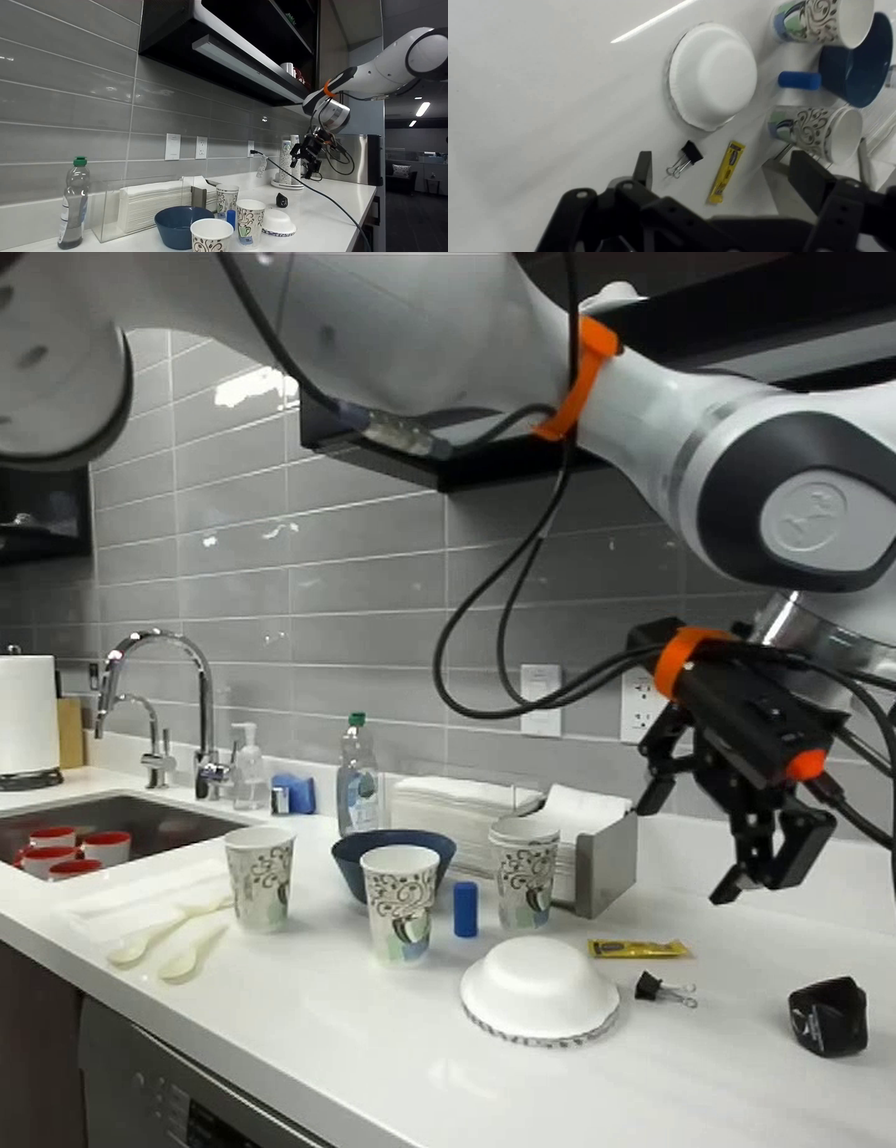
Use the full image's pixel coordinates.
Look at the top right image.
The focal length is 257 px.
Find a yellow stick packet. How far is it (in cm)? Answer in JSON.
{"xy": [724, 175], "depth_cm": 42.2}
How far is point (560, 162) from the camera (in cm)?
28.4
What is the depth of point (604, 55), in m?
0.283
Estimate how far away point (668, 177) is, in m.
0.369
